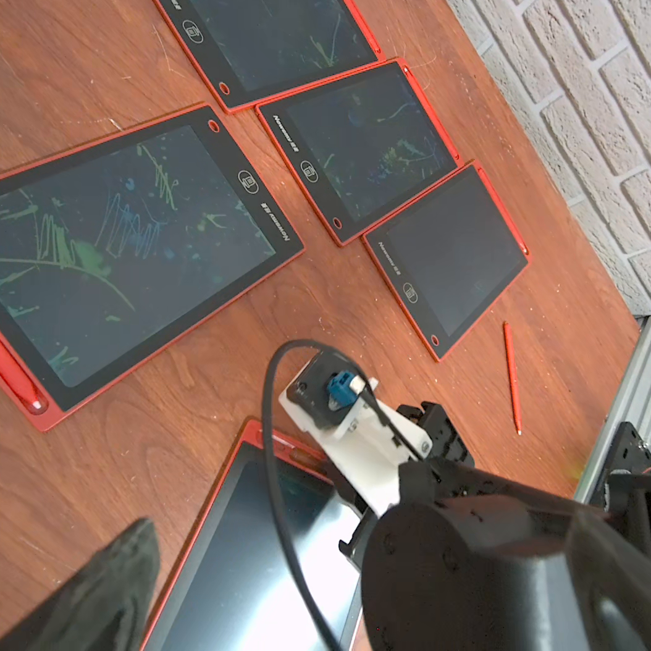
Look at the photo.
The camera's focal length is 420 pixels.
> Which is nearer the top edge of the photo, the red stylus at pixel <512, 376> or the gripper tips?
The red stylus at pixel <512, 376>
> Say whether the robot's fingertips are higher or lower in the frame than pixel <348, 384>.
Lower
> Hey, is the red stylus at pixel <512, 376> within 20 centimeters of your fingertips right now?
No
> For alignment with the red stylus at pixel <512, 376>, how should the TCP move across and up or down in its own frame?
Right 16.0 centimeters and down 19.8 centimeters
